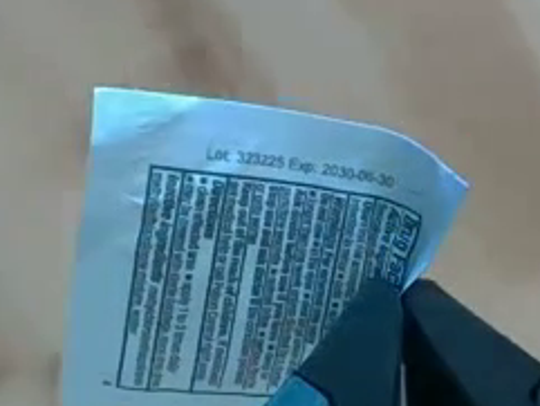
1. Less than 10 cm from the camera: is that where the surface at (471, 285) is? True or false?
False.
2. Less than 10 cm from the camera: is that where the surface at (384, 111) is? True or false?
False.
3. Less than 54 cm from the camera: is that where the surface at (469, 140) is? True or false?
True.
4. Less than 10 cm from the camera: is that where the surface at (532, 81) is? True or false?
False.
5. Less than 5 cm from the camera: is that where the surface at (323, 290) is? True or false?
False.
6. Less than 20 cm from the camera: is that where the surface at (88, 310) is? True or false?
True.
